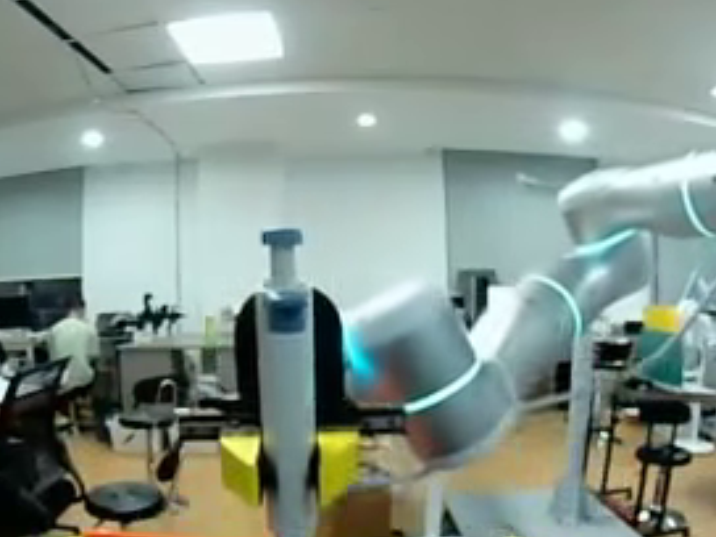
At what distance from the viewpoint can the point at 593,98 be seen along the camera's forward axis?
3.91 m

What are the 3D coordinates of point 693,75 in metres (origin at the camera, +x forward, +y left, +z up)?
(3.318, -2.420, 1.448)

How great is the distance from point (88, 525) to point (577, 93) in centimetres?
430.2

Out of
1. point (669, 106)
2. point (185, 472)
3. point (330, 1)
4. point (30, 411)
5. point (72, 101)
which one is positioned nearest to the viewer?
point (30, 411)

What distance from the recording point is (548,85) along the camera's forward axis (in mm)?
3920

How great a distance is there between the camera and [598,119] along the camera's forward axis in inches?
169.96

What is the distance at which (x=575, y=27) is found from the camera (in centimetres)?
291.5

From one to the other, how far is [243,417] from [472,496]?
263.7 cm

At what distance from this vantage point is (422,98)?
158.62 inches

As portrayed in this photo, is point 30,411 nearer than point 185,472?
Yes

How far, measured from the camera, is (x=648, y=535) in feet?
7.23

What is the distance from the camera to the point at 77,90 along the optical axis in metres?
3.50

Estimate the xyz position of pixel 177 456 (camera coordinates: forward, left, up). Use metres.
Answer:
(1.832, 0.637, -0.666)

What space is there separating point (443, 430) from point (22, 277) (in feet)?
18.87

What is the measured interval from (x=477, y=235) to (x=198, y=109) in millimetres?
2956

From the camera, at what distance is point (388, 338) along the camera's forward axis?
19.01 inches

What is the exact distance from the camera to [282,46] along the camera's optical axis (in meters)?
3.27

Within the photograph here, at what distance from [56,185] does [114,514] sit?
447.7cm

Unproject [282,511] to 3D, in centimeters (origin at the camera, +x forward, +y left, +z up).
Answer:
(23.2, 3.2, -10.9)

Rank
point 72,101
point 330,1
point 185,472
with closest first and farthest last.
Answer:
1. point 330,1
2. point 185,472
3. point 72,101

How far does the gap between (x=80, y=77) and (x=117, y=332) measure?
2342mm

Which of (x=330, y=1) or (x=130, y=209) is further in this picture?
(x=130, y=209)

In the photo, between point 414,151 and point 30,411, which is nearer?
point 30,411
